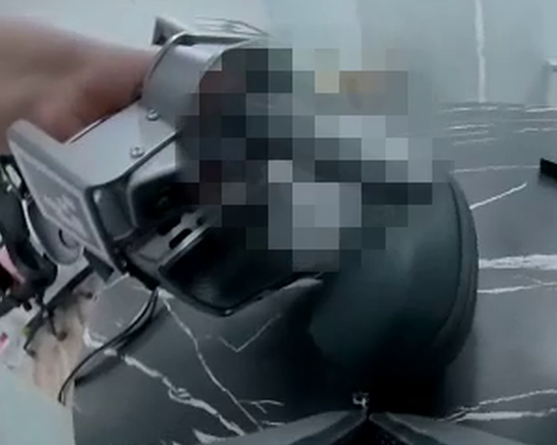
1. Distance from camera to point (446, 108): does it exceed 43 inches? (Y/N)
N
2. Distance from camera to point (462, 360): does it exceed 3 inches? (Y/N)
Y
3. Distance from camera to point (164, 51): does it exceed 7 inches? (Y/N)
N
4. Distance from camera to point (466, 134): does it exceed 20 inches? (Y/N)
N
5. Distance from camera to point (159, 92): does it exceed 7 inches? (Y/N)
N
